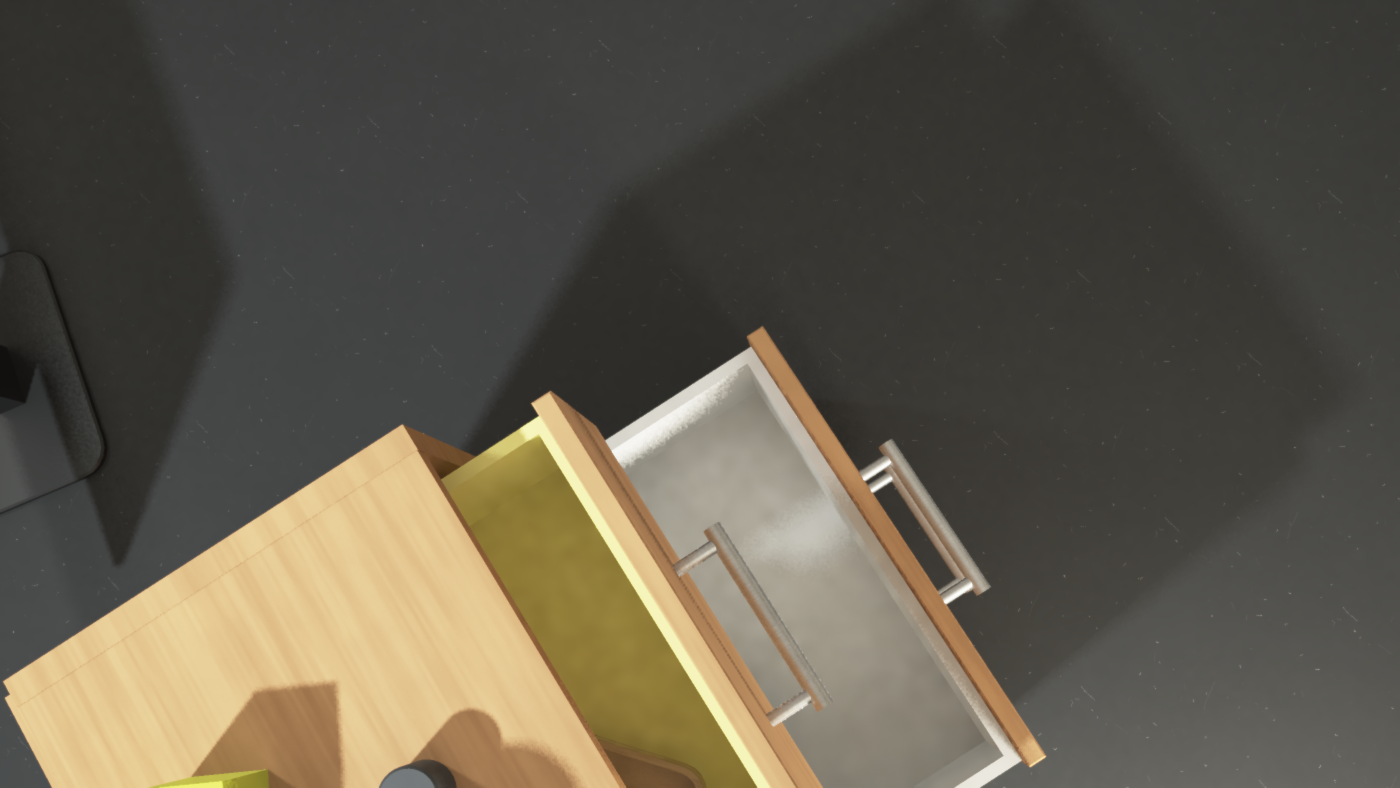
[INFO] viewer distance to the surface at 950,268 (cm): 130
[INFO] distance from camera to the surface at 475,438 (cm): 132
[INFO] the surface at 28,677 or the surface at 815,397 nearer camera: surface at 28,677
[INFO] the surface at 480,479/the surface at 1061,470 closer to camera: surface at 480,479
[INFO] measured depth of the surface at 1093,348 (cm): 128
